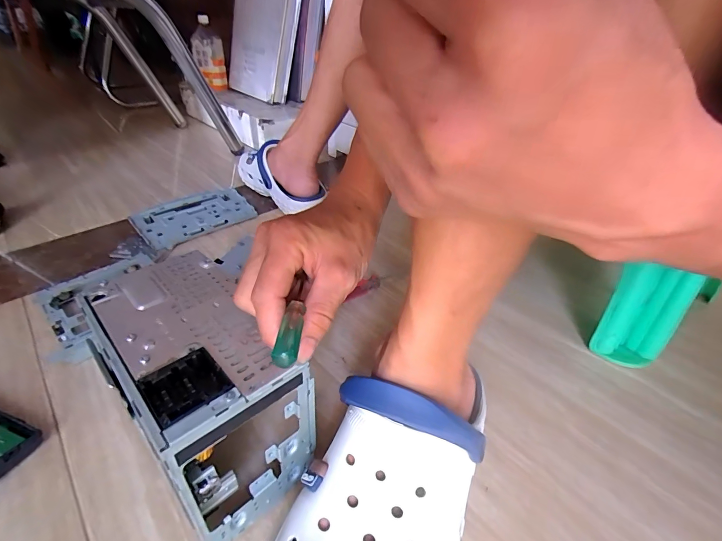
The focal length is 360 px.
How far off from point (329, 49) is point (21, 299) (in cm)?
58.8

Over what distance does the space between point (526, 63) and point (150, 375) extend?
0.244m

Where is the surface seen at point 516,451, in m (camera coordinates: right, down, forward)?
(0.150, 0.174, 0.348)

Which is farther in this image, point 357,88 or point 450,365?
point 450,365

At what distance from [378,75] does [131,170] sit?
0.952 meters

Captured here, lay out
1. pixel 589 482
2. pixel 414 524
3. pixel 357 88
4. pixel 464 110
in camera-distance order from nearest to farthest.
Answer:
pixel 464 110, pixel 357 88, pixel 414 524, pixel 589 482

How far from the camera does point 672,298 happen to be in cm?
40.3

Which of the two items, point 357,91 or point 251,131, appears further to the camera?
point 251,131

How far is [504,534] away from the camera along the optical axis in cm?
29.4

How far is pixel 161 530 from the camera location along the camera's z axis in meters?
0.290

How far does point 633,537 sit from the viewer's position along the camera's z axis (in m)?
0.295

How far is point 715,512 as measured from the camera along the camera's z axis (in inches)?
12.38

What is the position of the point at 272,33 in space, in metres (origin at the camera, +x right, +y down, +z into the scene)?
(-0.254, -0.677, 1.033)

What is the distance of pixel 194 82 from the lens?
815 millimetres

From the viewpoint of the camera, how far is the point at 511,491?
32.0 centimetres

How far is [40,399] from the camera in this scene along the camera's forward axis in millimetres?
372

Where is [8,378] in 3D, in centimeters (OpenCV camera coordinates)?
(-38.3, 11.7, 39.2)

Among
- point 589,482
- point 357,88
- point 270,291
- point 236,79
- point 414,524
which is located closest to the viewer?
point 357,88

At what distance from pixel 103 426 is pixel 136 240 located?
0.348 metres

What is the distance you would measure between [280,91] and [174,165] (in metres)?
0.383

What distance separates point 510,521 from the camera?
0.301 m

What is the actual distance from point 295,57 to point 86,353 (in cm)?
96.8

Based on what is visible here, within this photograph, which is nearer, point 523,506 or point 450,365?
point 450,365
